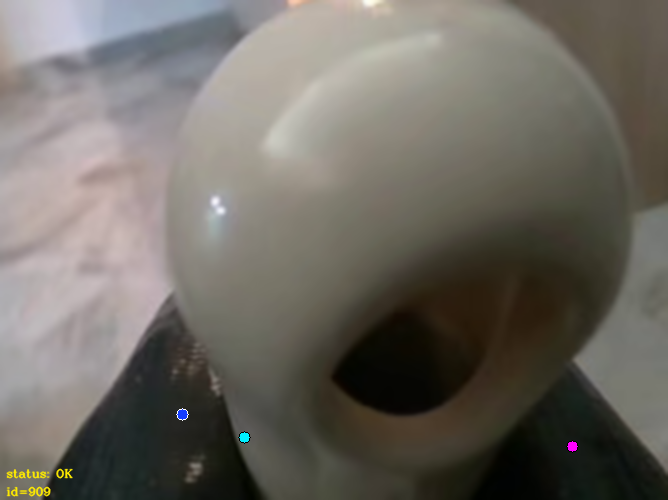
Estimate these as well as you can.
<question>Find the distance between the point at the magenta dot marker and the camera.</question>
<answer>Approx. 6.6 centimetres.</answer>
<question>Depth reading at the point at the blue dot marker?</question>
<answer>Approx. 6.3 centimetres.</answer>
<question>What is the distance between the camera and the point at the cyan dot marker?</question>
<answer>Approx. 5.7 centimetres.</answer>
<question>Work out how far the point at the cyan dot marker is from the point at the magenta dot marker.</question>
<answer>Approx. 2.8 centimetres.</answer>
